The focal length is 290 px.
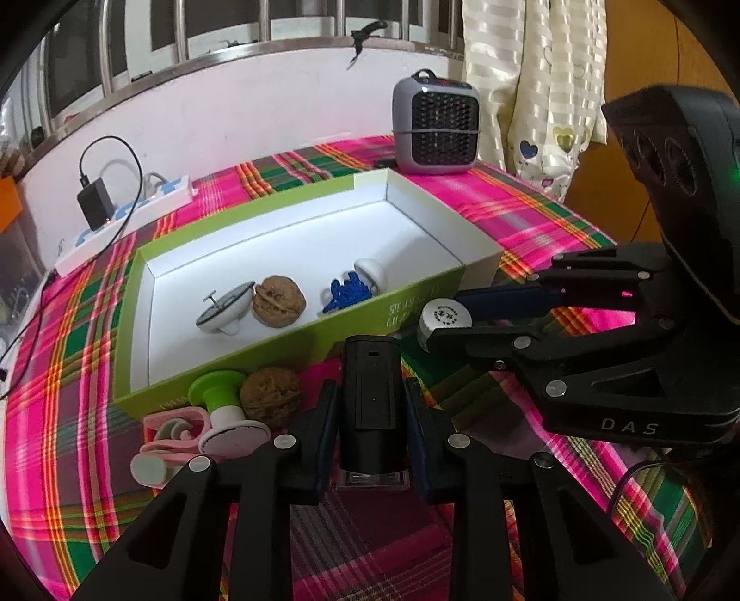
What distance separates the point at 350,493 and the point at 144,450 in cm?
10.3

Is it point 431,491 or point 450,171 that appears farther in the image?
point 450,171

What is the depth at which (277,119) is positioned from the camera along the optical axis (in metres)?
0.387

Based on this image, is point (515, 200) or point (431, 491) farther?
point (515, 200)

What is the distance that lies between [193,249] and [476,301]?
22.1cm

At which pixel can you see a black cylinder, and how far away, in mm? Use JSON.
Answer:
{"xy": [370, 384], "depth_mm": 111}

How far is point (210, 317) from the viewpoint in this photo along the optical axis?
0.142 meters

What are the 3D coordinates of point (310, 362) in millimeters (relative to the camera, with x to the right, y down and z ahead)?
(-31, 25, 144)

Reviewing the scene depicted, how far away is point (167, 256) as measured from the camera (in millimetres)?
194

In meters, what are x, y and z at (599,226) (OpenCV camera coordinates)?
(0.804, -0.308, 0.722)

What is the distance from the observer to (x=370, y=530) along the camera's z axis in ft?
0.312

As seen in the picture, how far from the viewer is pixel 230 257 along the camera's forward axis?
21.4 cm

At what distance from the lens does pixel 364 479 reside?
9.1cm

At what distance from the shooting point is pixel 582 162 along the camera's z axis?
2.141 ft

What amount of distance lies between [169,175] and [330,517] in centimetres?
51.6

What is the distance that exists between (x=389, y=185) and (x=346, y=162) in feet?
0.514

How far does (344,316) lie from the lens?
13.2cm

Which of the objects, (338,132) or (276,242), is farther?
(338,132)
